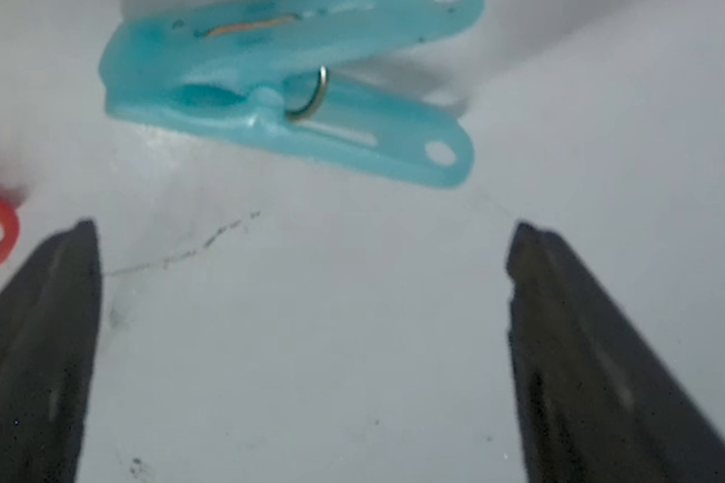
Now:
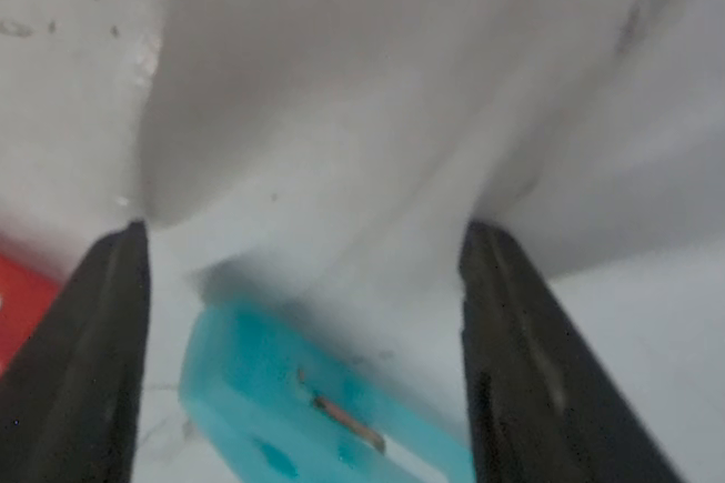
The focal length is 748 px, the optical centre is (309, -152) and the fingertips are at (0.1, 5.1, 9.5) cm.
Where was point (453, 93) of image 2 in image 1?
out of view
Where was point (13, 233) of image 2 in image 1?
out of view
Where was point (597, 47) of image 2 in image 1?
out of view
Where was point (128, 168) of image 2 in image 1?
[26, 73]
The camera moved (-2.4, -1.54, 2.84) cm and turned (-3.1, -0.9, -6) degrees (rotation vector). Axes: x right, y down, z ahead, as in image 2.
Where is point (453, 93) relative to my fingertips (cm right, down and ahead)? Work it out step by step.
In image 1: out of view, so can't triangulate
Depth by eye ≈ 8.3 cm
Right of the camera = (x - centre x) · depth / focal length = (453 - 309) · 8.3 / 748 = 1.6 cm
Down from the camera = (y - centre y) · depth / focal length = (93 - (-152)) · 8.3 / 748 = 2.7 cm
Offset = (right, down, depth) - fingertips = (1.6, 2.7, 8.3) - (0.1, 5.1, 9.5) = (1.5, -2.4, -1.2) cm
Between the fingers? no
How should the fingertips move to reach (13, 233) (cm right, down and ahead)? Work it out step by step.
In image 1: out of view, so can't triangulate
Depth by eye ≈ 10.6 cm
Right of the camera ≈ -4.2 cm
Down from the camera ≈ 5.1 cm
Offset = (right, down, depth) - fingertips = (-4.2, 5.1, 10.6) - (0.1, 5.1, 9.5) = (-4.3, 0.0, 1.1) cm
Between the fingers? maybe
